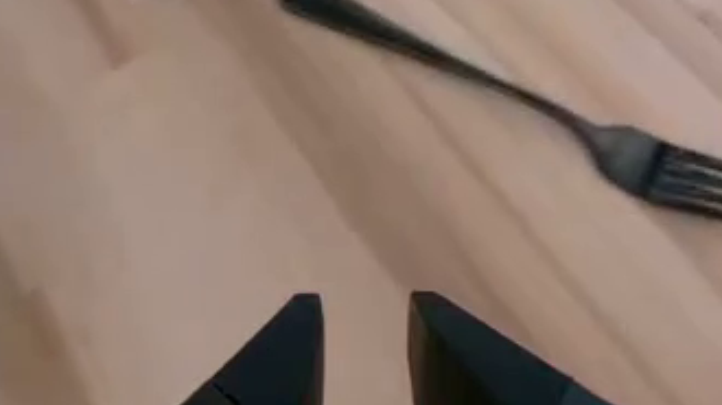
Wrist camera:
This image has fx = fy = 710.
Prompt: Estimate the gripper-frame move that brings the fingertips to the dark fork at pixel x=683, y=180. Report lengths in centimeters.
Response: right 12.5cm / down 2.8cm / forward 14.4cm

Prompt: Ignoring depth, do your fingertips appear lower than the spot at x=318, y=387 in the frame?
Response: no

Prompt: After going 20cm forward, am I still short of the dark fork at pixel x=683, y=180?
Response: no

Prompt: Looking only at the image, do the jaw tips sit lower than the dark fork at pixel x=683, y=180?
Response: yes

